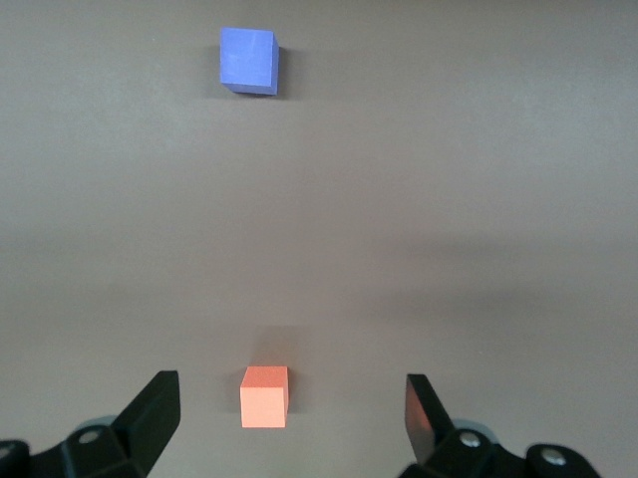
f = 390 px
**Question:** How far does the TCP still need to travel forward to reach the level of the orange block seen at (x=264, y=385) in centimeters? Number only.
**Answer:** 35.3

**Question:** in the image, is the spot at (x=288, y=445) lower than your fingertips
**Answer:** yes

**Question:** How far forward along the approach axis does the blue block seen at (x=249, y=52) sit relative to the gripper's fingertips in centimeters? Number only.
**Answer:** 30.5

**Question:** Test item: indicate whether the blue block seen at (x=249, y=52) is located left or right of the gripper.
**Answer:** left

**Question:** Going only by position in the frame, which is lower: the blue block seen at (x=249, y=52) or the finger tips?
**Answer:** the finger tips

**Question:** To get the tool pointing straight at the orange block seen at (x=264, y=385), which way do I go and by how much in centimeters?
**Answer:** 6.5 left, then 18.5 down

